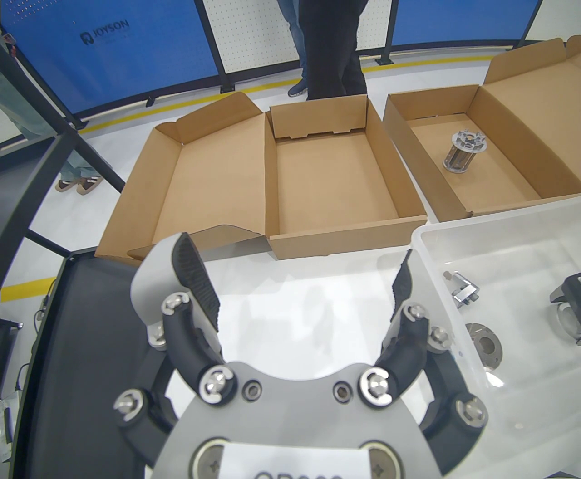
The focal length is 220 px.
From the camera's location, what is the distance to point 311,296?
0.31 metres

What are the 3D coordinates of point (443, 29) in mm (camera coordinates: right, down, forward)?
(1234, -1645, 1503)

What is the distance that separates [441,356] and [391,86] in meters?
1.91

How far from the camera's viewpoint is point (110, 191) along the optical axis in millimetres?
1353

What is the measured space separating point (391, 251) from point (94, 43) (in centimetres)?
221.7

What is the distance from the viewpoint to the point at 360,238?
0.30 m

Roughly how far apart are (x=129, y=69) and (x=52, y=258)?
1.44 metres

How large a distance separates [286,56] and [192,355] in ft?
6.90

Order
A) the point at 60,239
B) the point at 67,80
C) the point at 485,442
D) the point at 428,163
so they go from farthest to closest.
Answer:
1. the point at 67,80
2. the point at 60,239
3. the point at 428,163
4. the point at 485,442

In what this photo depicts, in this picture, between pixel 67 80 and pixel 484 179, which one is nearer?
pixel 484 179

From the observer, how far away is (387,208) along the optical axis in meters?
0.36

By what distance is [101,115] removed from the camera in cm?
178.2

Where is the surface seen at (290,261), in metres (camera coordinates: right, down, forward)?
(0.010, 0.031, 0.337)

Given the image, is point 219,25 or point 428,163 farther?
point 219,25

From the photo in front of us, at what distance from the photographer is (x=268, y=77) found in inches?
69.60

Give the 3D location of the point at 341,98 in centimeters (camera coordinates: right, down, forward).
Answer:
(11.6, -29.0, 43.2)

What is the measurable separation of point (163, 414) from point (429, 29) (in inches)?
98.30

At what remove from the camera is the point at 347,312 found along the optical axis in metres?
0.29

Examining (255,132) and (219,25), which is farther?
(219,25)

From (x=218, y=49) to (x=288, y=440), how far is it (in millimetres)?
2098

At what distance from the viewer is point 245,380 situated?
0.210 feet

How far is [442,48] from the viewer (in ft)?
5.47

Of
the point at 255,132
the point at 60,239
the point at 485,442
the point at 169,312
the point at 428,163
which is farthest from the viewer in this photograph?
the point at 60,239
